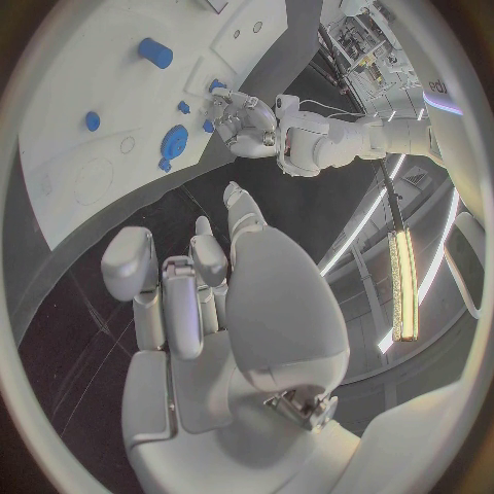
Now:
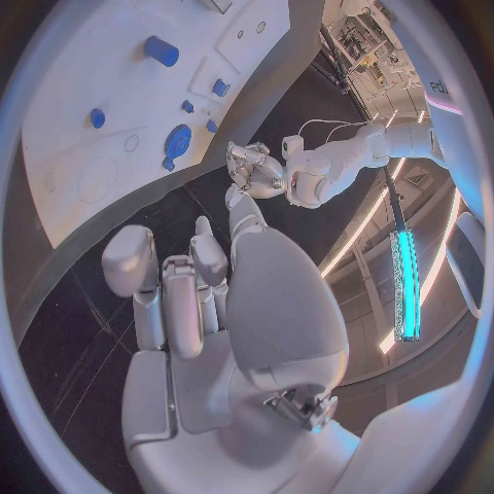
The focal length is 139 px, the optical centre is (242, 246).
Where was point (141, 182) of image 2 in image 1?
[138, 183]
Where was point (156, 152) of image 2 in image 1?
[153, 153]
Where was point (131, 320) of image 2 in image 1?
[129, 321]
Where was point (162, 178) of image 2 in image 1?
[158, 179]
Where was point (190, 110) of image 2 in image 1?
[186, 111]
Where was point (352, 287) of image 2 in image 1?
[351, 287]
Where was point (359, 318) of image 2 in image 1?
[358, 318]
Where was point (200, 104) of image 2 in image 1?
[196, 105]
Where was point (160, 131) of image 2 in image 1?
[156, 132]
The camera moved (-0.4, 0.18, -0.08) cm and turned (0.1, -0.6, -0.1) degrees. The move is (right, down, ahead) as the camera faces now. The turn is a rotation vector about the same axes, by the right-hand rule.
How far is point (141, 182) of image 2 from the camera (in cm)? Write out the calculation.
Same point in image 1: (138, 183)
Lens distortion: too large to triangulate
Estimated depth ~ 21.2 cm
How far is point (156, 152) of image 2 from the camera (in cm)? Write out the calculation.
Same point in image 1: (153, 153)
Lens distortion: too large to triangulate
Estimated depth ~ 19.8 cm
